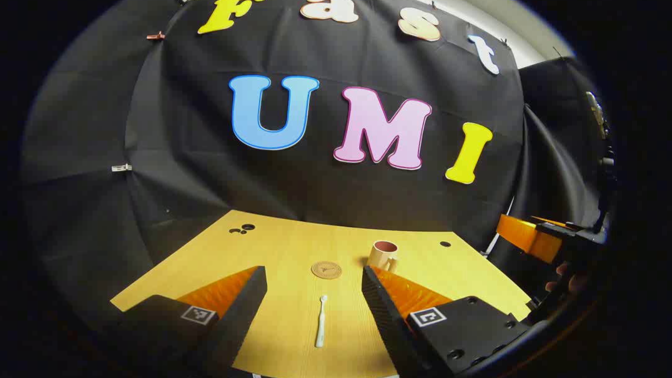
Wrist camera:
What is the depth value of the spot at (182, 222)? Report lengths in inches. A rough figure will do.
Around 26 in.
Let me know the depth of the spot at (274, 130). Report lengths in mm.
About 662 mm from the camera.
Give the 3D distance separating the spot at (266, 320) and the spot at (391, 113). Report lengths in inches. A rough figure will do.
I'd say 31 in.
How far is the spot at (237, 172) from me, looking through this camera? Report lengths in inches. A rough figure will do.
29 in from the camera.
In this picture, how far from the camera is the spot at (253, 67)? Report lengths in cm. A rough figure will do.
I'd say 56 cm.
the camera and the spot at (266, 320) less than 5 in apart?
no
